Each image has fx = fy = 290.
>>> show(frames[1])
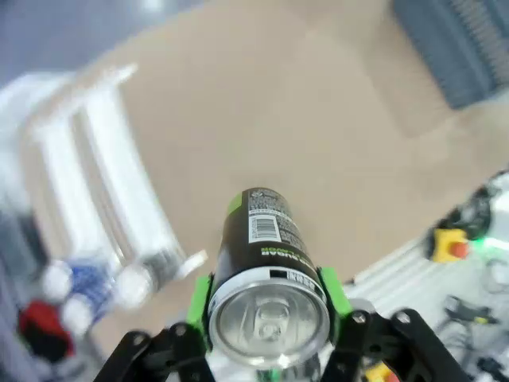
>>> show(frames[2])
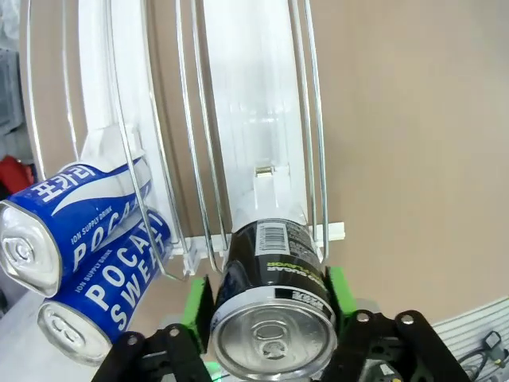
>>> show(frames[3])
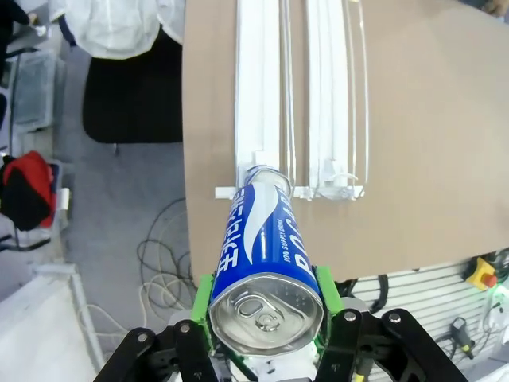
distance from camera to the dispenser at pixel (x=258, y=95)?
~43.0cm
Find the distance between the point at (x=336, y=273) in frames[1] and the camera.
~47.5cm
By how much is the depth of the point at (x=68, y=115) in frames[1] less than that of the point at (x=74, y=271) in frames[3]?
90.6cm
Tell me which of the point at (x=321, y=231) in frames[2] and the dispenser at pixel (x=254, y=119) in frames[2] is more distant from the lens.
the point at (x=321, y=231) in frames[2]
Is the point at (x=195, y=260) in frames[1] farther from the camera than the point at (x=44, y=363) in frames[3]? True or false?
false
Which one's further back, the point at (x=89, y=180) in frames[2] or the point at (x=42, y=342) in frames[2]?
the point at (x=42, y=342) in frames[2]
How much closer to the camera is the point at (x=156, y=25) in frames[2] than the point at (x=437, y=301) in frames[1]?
43.3cm
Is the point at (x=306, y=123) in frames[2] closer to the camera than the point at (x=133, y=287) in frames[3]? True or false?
true
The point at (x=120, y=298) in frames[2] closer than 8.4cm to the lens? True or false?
false
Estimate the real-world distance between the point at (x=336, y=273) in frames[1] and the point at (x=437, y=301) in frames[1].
~38.4cm
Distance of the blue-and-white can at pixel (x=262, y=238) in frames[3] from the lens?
~14.3cm
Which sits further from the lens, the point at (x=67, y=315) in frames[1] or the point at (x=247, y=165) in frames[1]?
the point at (x=247, y=165) in frames[1]
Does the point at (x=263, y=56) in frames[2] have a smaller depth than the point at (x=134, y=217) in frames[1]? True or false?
true
